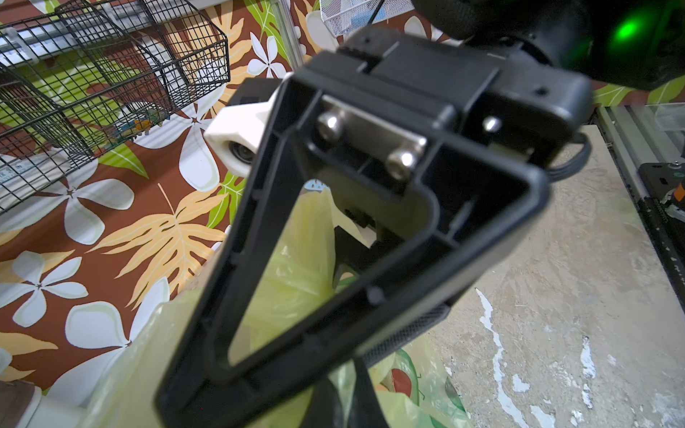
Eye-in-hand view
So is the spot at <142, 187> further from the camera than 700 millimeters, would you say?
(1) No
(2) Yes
1
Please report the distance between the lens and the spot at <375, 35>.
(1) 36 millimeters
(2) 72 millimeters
2
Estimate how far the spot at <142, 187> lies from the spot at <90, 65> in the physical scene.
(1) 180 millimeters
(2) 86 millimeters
1
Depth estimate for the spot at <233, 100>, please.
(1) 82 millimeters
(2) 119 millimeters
2
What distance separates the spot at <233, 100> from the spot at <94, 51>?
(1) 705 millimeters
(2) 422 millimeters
2
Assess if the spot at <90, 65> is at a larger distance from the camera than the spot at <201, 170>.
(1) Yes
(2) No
2
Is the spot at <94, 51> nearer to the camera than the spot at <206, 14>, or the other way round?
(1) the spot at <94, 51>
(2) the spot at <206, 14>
1
